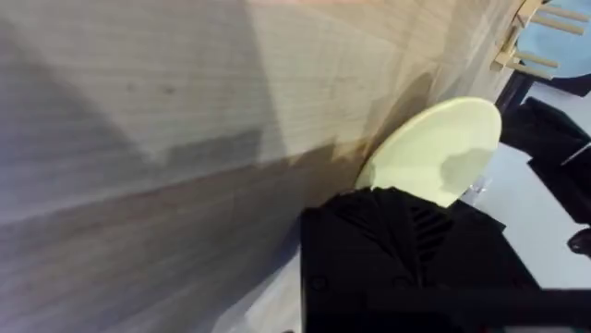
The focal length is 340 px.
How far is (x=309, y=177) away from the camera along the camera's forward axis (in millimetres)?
140

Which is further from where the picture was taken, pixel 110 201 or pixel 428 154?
pixel 428 154

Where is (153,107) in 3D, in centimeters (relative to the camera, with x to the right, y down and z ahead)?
(-2.6, -1.2, 6.3)

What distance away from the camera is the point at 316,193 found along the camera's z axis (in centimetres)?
15.6

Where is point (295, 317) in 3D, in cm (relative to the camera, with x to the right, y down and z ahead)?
(0.2, 11.2, 25.5)

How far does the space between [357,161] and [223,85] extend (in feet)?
0.386

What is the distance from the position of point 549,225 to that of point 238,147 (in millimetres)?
2830

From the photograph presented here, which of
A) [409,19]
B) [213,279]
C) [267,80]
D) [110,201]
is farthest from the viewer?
[409,19]

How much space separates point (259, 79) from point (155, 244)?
0.049 metres

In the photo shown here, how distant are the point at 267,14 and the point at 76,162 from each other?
0.161 feet

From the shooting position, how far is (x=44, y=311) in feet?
0.217

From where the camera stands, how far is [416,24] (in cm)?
15.3

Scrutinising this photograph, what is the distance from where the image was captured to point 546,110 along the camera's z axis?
0.279 meters

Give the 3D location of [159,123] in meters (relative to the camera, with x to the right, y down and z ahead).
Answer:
(-0.026, -0.009, 0.066)

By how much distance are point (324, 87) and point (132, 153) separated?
6.8 centimetres

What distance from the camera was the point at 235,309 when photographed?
0.480 ft

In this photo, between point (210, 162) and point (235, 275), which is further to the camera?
point (235, 275)

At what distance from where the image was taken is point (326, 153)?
0.143m

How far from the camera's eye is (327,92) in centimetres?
11.6

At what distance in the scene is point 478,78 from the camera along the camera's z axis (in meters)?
0.416

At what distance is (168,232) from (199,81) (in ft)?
0.129

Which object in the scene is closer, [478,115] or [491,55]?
[478,115]

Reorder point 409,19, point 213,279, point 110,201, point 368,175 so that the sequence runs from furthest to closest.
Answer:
point 368,175, point 409,19, point 213,279, point 110,201
